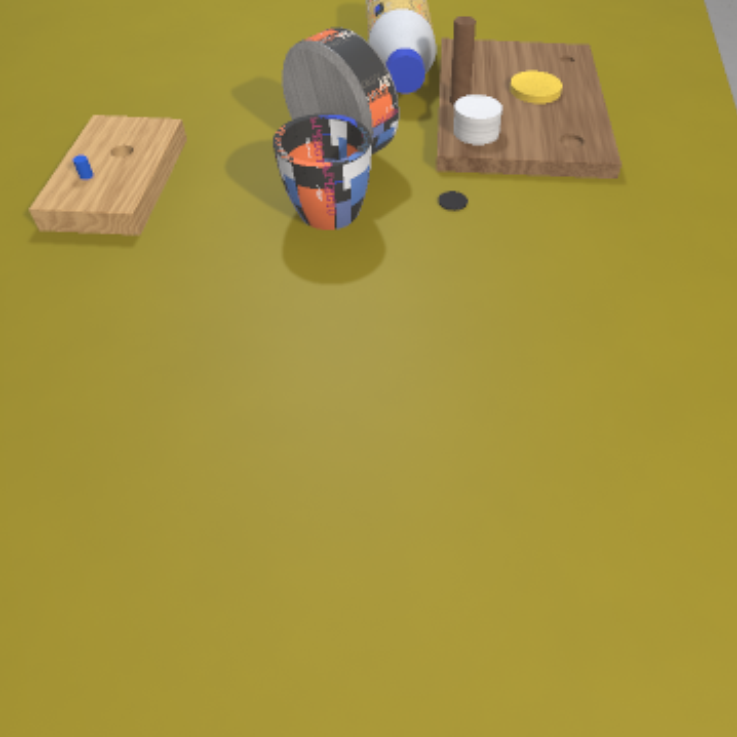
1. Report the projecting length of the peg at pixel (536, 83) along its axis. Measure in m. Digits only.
0.006
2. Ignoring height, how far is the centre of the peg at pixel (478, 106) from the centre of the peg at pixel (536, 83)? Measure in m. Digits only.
0.082
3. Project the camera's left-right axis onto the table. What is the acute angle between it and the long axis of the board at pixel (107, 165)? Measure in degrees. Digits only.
85
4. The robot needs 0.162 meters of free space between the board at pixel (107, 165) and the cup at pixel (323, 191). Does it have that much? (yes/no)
no
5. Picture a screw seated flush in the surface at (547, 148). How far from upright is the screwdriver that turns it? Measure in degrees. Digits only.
0
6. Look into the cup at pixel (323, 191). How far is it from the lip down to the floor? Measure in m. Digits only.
0.051
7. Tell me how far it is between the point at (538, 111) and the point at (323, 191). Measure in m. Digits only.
0.209
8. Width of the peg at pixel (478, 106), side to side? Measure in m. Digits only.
0.034
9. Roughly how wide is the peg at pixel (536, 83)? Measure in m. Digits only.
0.041
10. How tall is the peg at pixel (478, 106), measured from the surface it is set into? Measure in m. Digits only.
0.020
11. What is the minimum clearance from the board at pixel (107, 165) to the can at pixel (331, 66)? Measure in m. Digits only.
0.079
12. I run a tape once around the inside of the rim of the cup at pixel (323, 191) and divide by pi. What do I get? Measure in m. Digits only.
0.051
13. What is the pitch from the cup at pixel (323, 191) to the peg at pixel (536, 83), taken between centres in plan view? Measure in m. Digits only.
0.212
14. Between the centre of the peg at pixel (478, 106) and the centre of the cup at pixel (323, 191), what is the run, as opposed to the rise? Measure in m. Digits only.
0.132
